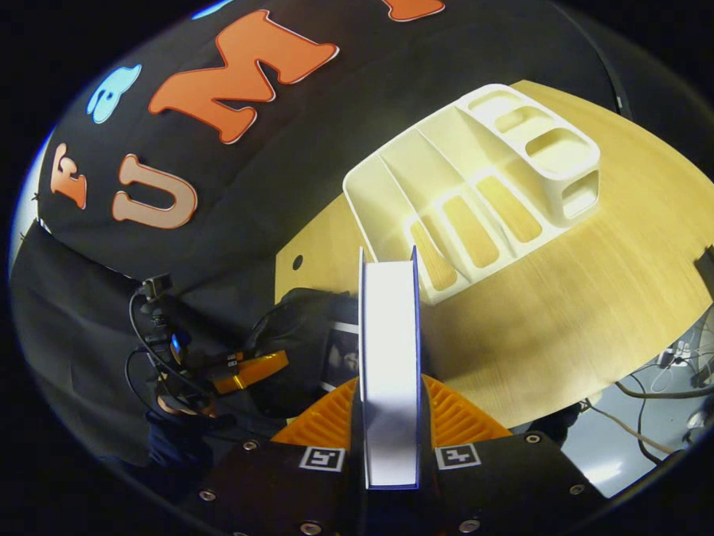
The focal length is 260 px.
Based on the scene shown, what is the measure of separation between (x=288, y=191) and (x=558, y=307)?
0.72 metres

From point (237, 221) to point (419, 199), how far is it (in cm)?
57.6

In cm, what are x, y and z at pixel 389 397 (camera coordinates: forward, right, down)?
(11.6, 1.5, 7.6)

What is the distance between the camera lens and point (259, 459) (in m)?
0.06

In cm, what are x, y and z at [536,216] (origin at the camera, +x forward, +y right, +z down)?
(32.8, 28.0, -9.8)

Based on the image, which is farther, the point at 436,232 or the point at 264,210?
the point at 264,210

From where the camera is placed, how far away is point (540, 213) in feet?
1.05

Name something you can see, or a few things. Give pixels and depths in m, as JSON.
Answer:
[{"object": "schoolbag", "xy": [301, 346], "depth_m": 0.376}, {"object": "bookshelf", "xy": [476, 191], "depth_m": 0.429}]

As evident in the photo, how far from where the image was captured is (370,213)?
430 millimetres

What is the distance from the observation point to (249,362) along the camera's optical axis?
0.985ft

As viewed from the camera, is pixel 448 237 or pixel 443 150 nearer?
pixel 443 150

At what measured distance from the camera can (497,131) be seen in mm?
256

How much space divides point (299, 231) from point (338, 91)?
0.56m

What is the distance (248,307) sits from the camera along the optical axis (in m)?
1.12

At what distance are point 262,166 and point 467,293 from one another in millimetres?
593

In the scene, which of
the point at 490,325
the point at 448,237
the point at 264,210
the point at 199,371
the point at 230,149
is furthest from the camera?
the point at 264,210

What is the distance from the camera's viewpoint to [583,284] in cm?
24.4

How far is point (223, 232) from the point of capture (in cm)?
78.0
